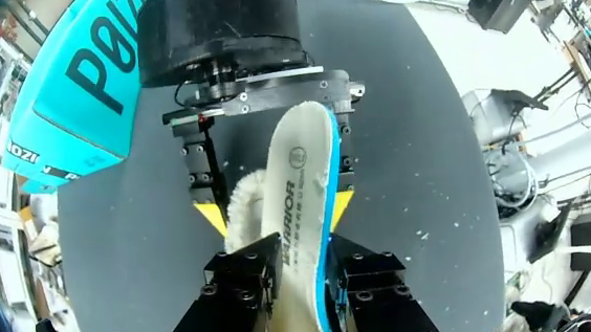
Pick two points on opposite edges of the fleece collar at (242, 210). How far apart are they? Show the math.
Actual span ≈ 2.4 cm
Opposite edges: (226, 209), (261, 212)
Span in the image = √((261 - 226)² + (212 - 209)²) = 35 px
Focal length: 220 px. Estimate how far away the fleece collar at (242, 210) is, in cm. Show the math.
Distance = focal length · actual span / span in the image = 220 · 2.4 / 35 = 15.1 cm
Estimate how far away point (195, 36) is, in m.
0.081
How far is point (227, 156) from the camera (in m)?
0.202
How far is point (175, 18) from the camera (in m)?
0.078
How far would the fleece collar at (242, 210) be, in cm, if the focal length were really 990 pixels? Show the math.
Distance = focal length · actual span / span in the image = 990 · 2.4 / 35 = 67.9 cm
